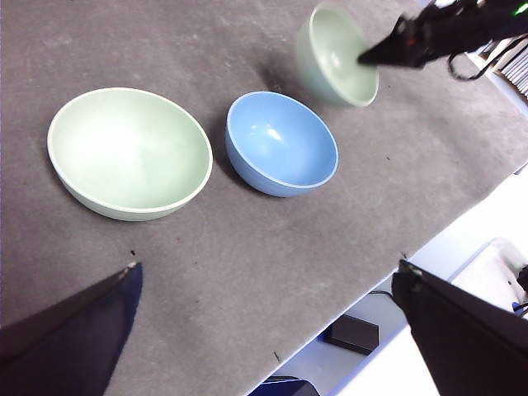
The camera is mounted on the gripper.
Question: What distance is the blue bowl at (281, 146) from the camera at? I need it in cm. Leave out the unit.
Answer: 47.5

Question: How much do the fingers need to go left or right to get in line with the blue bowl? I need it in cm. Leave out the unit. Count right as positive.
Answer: 1.5

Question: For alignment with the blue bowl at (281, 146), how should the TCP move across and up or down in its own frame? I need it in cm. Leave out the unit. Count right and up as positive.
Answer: (1.5, -3.2)

